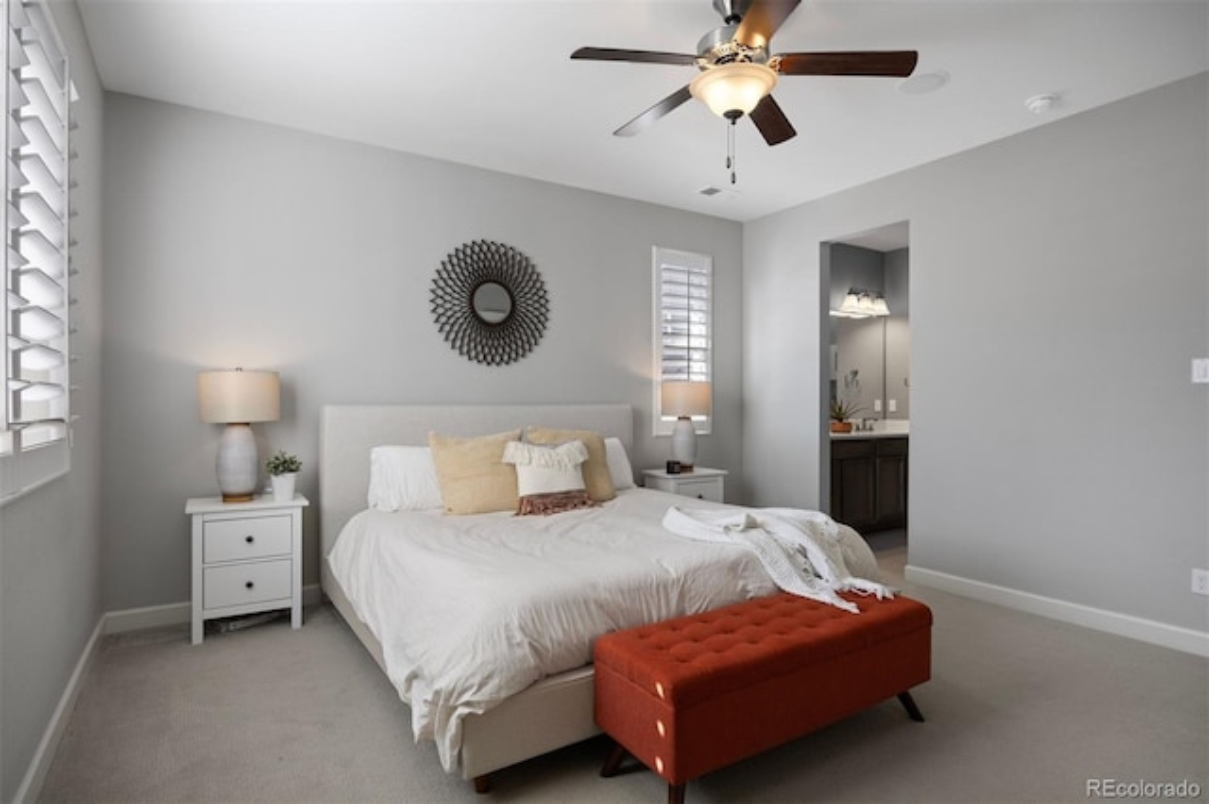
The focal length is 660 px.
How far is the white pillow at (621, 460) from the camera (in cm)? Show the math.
Edges: (612, 437), (625, 490)
True size ≈ 36.0 cm
Apparent size = √((625 - 612)² + (490 - 437)²) = 55 px
Depth = focal length · true size / apparent size = 660 · 36.0 / 55 = 432.0 cm
